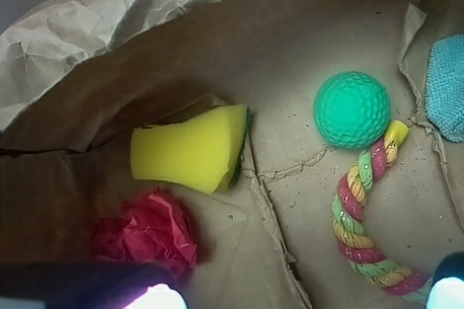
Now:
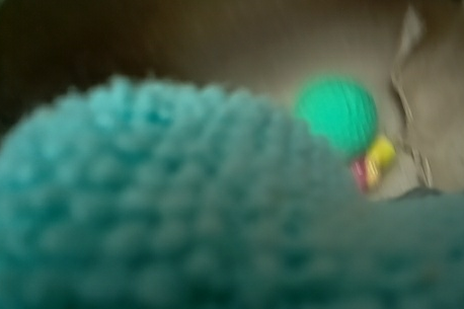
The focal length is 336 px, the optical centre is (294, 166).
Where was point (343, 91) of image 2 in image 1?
[358, 86]
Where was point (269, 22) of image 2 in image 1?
[283, 29]
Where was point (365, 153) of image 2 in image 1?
[383, 138]
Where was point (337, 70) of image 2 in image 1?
[349, 63]
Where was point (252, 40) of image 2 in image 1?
[270, 46]
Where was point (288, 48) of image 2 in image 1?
[302, 49]
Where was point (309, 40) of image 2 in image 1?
[320, 39]
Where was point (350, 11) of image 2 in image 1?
[354, 8]
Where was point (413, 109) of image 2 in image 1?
[422, 91]
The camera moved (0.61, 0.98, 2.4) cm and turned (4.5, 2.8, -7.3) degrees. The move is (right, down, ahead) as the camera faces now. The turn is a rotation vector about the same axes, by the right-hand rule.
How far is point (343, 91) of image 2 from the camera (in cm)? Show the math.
Same point in image 1: (358, 86)
Lens distortion: small
Corrected for the turn = (358, 86) rotated by (-4.5, -2.8, 7.3) degrees = (348, 121)
Disparity in y = 121 - 91 = 30 px
Pixels from centre = 121 - 166 = -45 px
Depth = (focal length * move down - pixels from centre * move ahead) / disparity = (336 * 0.98 - (-45) * 2.4) / 30 = (329.28 - (-108)) / 30 = 437.28 / 30 = 14.6 cm
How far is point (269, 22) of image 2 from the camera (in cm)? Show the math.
Same point in image 1: (283, 29)
Lens distortion: small
Corrected for the turn = (283, 29) rotated by (-4.5, -2.8, 7.3) degrees = (283, 57)
Disparity in y = 57 - 22 = 35 px
Pixels from centre = 57 - 166 = -109 px
Depth = (focal length * move down - pixels from centre * move ahead) / disparity = (336 * 0.98 - (-109) * 2.4) / 35 = (329.28 - (-261.6)) / 35 = 590.88 / 35 = 16.9 cm
